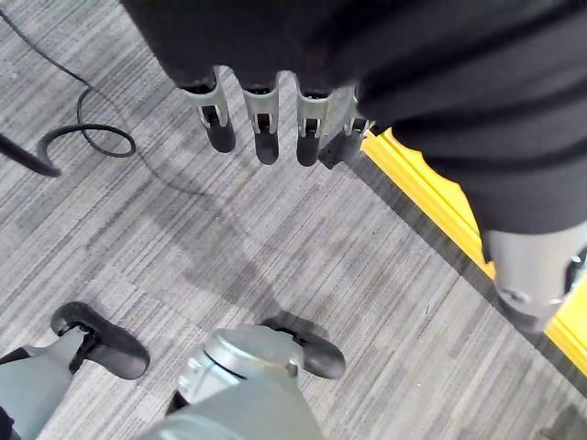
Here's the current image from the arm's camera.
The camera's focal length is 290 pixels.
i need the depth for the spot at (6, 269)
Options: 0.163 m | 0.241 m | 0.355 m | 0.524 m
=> 0.524 m
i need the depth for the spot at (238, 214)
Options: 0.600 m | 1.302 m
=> 0.600 m
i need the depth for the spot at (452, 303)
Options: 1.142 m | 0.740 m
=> 0.740 m
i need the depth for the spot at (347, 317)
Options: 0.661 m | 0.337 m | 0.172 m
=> 0.661 m
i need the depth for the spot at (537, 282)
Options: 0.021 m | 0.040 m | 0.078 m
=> 0.078 m
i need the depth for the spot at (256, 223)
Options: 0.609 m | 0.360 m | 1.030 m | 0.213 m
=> 0.609 m
